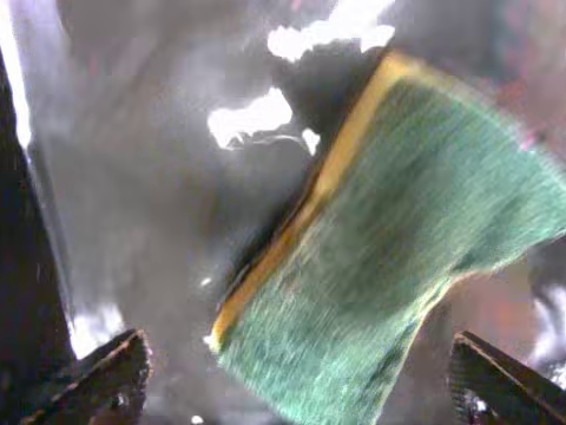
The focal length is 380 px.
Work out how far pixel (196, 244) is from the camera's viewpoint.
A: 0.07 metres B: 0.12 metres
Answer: B
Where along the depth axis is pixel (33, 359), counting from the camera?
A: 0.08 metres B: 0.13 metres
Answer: B
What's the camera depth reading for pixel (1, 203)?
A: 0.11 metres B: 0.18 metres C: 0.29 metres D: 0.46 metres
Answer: A
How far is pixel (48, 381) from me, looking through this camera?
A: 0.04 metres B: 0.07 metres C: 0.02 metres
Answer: B
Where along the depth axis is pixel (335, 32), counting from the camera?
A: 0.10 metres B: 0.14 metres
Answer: A
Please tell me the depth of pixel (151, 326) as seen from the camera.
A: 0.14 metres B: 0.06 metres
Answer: A
